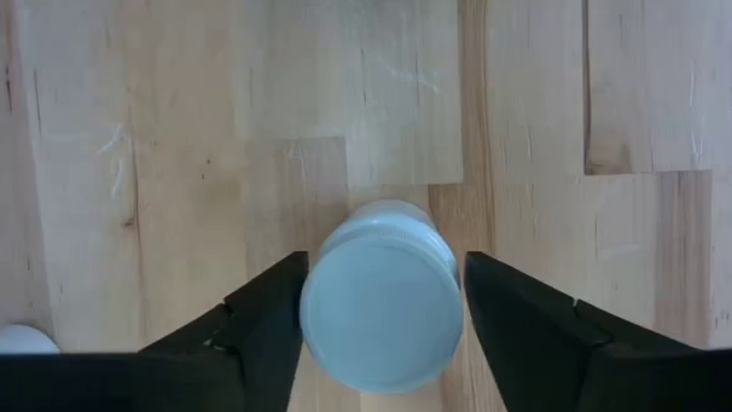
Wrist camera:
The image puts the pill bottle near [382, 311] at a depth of 8.3 cm.
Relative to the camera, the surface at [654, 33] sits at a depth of 13.9 cm.
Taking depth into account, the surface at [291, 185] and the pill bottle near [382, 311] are 8.5 cm apart.
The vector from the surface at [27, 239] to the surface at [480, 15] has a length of 20.8 cm.
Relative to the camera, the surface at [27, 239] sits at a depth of 16.6 cm.
